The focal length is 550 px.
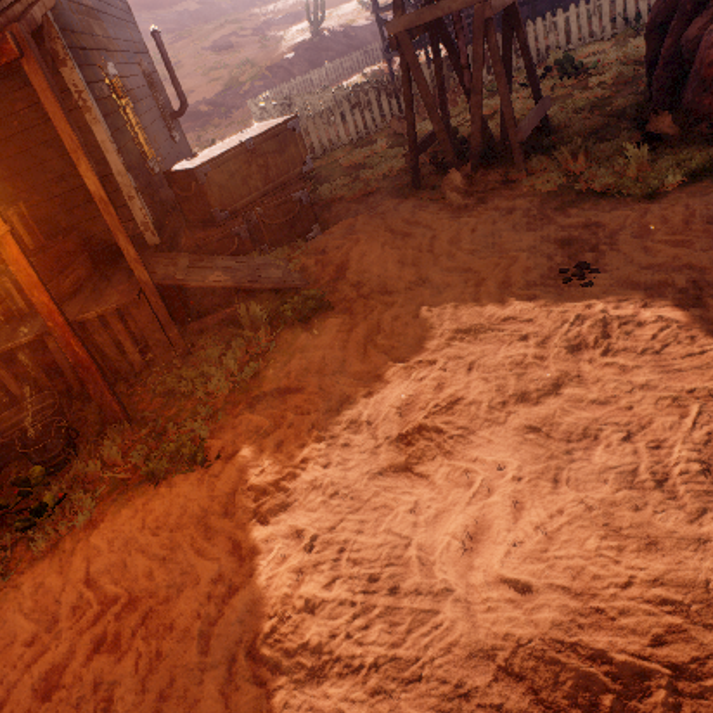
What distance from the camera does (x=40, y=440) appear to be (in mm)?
5386

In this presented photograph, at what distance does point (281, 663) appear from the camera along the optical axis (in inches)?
118

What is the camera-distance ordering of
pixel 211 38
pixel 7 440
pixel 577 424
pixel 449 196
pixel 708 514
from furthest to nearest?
pixel 211 38 → pixel 449 196 → pixel 7 440 → pixel 577 424 → pixel 708 514

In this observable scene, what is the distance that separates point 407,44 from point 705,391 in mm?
6333

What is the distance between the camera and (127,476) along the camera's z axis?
15.8 feet

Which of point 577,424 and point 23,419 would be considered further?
point 23,419

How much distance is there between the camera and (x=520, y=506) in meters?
3.49

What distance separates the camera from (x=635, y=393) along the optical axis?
400cm

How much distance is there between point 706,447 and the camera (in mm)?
3511

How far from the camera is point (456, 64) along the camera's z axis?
29.9 ft

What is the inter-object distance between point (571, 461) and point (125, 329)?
4.76 metres

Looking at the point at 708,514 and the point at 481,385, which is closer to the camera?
the point at 708,514

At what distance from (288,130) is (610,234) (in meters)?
4.91

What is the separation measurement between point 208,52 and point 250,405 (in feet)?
124

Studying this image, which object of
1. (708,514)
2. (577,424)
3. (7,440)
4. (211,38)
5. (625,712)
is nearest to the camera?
(625,712)

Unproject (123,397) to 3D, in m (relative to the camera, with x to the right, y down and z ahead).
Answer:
(-2.72, 0.47, 6.14)

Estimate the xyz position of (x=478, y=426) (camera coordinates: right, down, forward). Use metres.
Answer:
(0.86, 0.51, 4.18)

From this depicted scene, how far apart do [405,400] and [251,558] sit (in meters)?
1.78

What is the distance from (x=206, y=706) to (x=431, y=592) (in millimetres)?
1360

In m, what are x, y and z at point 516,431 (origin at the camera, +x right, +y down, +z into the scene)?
(1.08, 0.52, 4.01)

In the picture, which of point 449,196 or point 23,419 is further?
point 449,196

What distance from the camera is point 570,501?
11.2 feet

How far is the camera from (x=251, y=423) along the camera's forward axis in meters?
4.98
